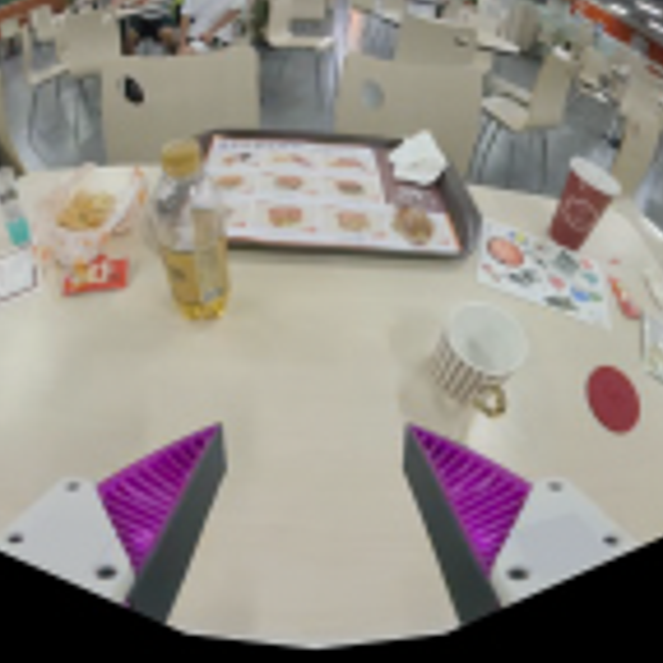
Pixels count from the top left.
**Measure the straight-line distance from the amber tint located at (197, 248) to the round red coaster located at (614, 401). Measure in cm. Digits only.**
48.0

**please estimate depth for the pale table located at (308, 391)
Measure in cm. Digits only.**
37.2

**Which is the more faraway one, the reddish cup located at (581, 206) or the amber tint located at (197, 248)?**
reddish cup

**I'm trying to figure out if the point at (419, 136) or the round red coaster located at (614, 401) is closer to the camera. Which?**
round red coaster located at (614, 401)

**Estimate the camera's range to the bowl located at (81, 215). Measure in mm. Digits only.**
424

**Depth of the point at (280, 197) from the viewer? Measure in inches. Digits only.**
21.3

